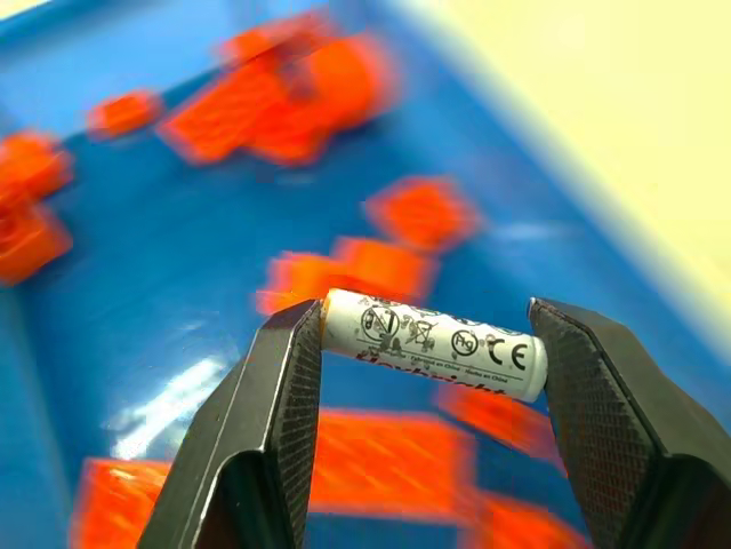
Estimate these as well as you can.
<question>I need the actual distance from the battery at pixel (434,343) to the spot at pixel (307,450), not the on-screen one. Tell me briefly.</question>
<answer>1.3 in</answer>
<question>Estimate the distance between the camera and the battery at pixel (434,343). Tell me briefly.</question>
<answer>It's roughly 3.7 in from the lens.</answer>
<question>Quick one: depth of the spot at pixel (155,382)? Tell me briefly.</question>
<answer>I'd estimate 7.1 in.</answer>
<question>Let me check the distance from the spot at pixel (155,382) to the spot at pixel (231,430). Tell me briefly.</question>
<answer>Approximately 5.3 in.</answer>
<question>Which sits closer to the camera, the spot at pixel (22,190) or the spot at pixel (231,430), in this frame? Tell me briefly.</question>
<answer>The spot at pixel (231,430), by the look of it.</answer>
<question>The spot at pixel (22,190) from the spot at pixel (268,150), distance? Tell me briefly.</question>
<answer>Roughly 4.6 in in a straight line.</answer>
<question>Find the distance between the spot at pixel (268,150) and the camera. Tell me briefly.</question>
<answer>It's 8.7 in away.</answer>
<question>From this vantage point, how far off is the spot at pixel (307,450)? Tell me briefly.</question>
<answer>The depth is 3.0 in.</answer>
